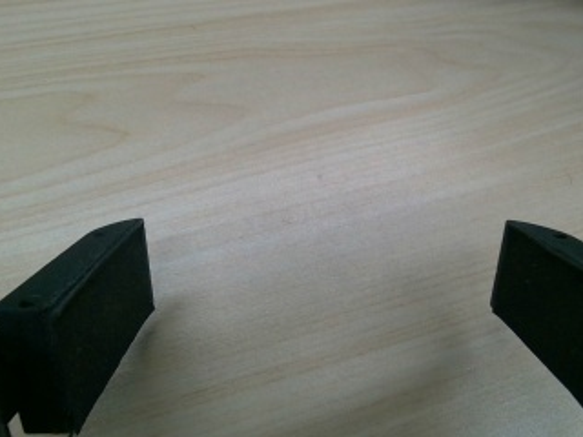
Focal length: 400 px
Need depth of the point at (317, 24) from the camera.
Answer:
Approximately 21.5 centimetres.
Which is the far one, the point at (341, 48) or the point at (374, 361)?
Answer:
The point at (341, 48).
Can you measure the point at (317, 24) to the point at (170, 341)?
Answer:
Approximately 17.9 centimetres.
